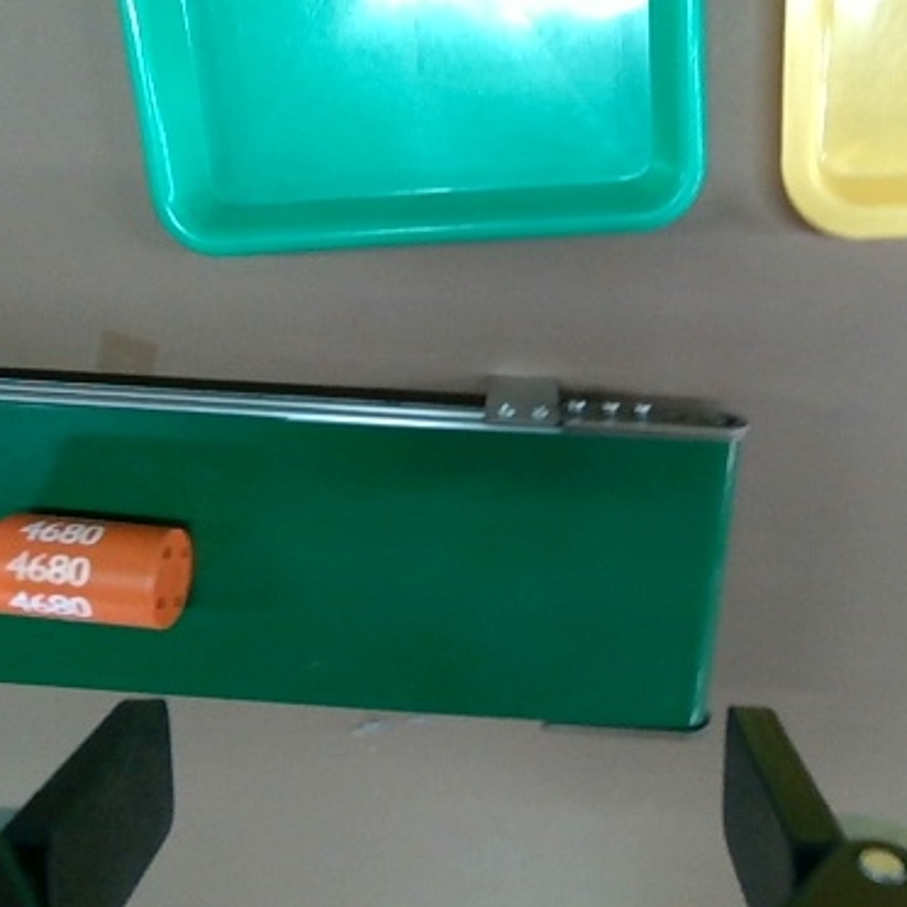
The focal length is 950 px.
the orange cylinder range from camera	41 centimetres
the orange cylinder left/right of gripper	Left
